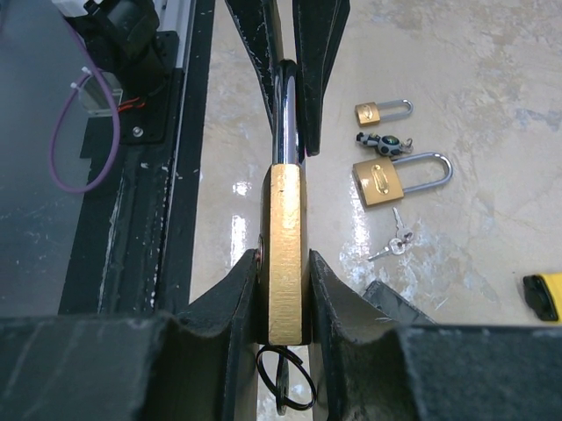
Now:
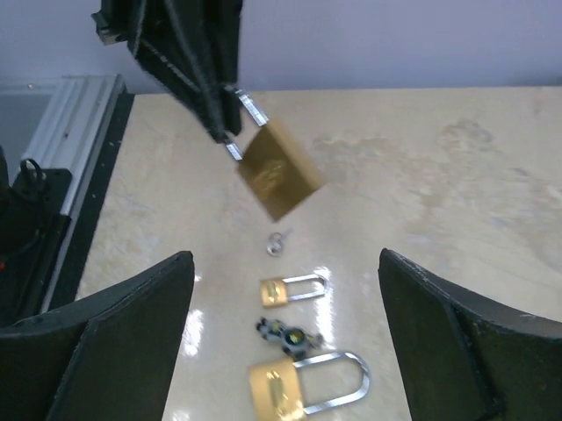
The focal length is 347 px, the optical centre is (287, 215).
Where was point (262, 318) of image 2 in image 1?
[361, 133]
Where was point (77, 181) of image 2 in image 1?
[184, 43]
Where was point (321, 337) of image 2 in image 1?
[412, 142]
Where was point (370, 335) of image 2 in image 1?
[450, 143]
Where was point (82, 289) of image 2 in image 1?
[207, 122]
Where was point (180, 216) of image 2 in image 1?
hidden
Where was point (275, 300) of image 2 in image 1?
[370, 118]
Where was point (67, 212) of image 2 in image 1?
[181, 67]
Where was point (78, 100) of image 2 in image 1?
out of view
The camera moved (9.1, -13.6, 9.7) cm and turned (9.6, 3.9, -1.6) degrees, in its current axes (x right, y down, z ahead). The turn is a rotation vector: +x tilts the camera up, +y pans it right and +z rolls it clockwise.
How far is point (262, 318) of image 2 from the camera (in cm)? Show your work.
Same point in image 1: (361, 133)
Lens distortion: small
Corrected for the turn = (361, 133) rotated by (-9.6, -3.9, 1.6) degrees = (336, 195)
Disparity in y = 195 − 318 = -123 px
Pixels from centre = 195 − 215 = -20 px
Depth = (focal length × move down − pixels from centre × move ahead) / disparity = (347 × (-13.6) − (-20) × 9.7) / (-123) = (-4719.2 − (-194)) / (-123) = -4525.2 / (-123) = 36.8 cm
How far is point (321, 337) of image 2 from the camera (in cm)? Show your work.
Same point in image 1: (412, 142)
Lens distortion: small
Corrected for the turn = (412, 142) rotated by (-9.6, -3.9, 1.6) degrees = (385, 205)
Disparity in y = 205 − 337 = -132 px
Pixels from centre = 205 − 215 = -10 px
Depth = (focal length × move down − pixels from centre × move ahead) / disparity = (347 × (-13.6) − (-10) × 9.7) / (-132) = (-4719.2 − (-97)) / (-132) = -4622.2 / (-132) = 35.0 cm
